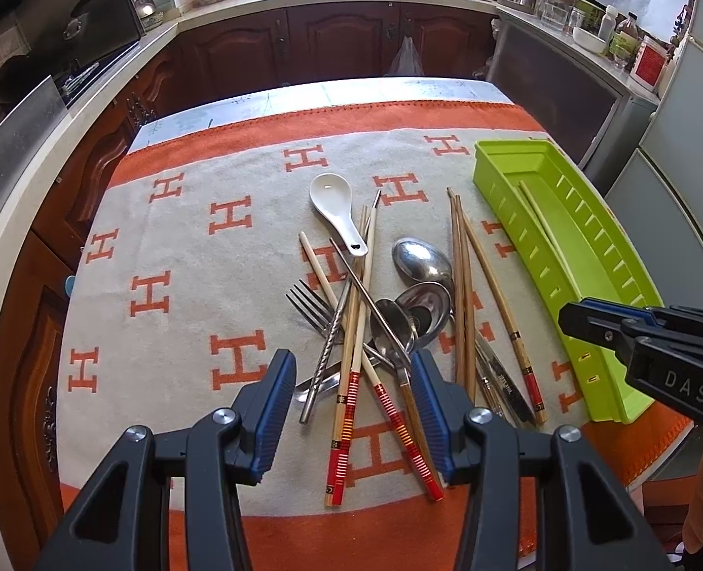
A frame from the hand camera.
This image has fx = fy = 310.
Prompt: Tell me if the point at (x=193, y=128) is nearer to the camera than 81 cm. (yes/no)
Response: Yes.

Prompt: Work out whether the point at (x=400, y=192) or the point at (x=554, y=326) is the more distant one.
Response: point at (x=400, y=192)

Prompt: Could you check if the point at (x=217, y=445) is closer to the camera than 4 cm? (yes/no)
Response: No.

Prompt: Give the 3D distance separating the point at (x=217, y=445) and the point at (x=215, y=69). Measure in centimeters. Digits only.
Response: 110.5

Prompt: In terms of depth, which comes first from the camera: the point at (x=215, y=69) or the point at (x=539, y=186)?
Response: point at (x=539, y=186)

